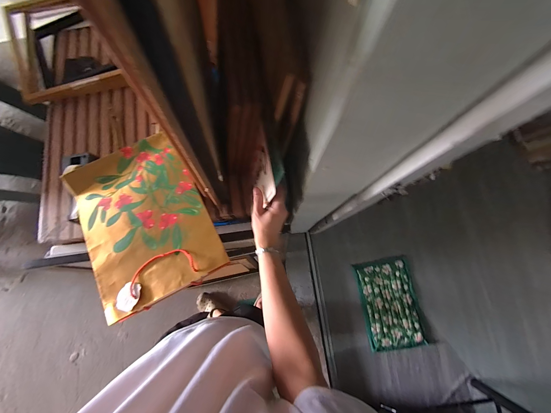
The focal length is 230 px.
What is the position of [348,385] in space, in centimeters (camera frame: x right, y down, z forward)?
(40.4, 98.9, 128.2)

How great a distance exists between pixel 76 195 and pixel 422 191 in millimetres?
1609

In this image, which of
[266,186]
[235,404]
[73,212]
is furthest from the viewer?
[73,212]

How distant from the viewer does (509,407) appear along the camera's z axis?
1.115m

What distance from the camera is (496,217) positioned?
1430 mm

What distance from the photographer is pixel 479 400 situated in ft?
4.022

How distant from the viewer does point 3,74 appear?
1.723 meters

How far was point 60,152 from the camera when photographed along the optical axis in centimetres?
76.5

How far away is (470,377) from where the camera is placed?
1285mm

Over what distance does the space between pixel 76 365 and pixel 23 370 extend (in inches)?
12.32

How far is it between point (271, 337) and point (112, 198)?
0.529m

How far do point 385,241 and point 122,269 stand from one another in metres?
1.381

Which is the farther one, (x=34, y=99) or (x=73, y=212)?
(x=34, y=99)

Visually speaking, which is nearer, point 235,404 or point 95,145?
point 235,404

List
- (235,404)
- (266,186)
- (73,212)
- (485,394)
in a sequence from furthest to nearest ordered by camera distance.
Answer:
(485,394) > (73,212) > (266,186) > (235,404)

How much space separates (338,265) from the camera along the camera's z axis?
56.59 inches

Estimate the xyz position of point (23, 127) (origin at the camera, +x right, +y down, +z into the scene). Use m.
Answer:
(-1.787, -0.561, 1.643)

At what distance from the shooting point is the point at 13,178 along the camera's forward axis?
152.7cm

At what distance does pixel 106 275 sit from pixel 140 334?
104.4cm

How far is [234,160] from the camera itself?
62.1 cm

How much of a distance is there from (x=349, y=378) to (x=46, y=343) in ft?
5.745

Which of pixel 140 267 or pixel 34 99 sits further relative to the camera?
pixel 34 99

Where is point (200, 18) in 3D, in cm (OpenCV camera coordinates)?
(-18.8, -47.2, 58.1)
